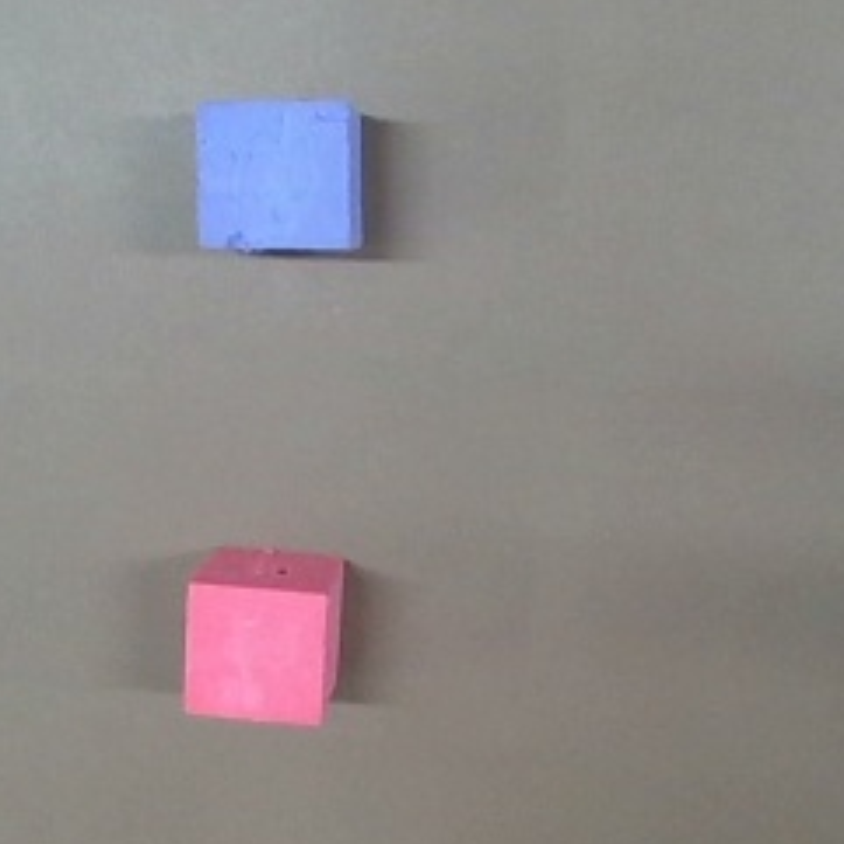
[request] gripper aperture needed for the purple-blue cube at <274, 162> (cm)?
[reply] It's about 6.5 cm across.
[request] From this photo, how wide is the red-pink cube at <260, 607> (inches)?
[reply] About 2.6 in across.
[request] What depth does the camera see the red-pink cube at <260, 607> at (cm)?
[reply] About 57.5 cm from the camera.
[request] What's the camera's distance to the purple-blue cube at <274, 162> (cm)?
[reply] It's roughly 54.4 cm from the lens.
